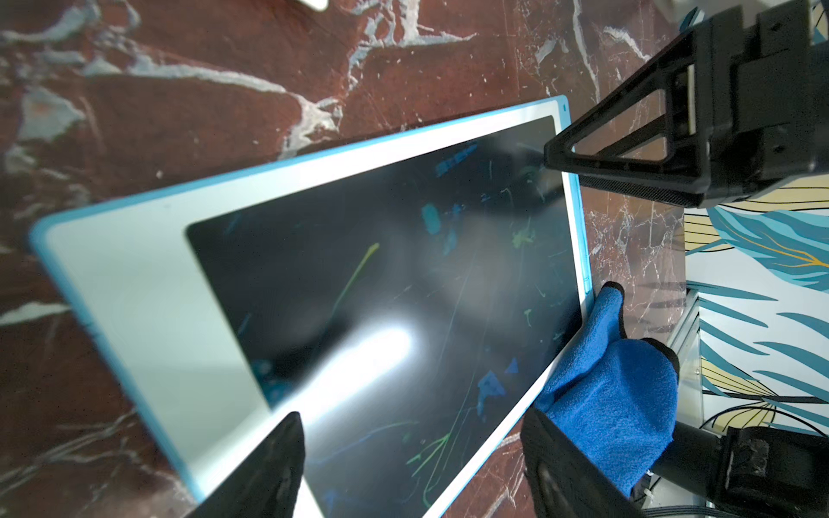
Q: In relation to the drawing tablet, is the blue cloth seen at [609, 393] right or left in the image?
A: Right.
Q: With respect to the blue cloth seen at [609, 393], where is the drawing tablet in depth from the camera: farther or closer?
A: Closer.
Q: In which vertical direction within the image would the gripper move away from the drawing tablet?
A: Down.
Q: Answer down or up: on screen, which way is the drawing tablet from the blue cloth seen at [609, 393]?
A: Up.
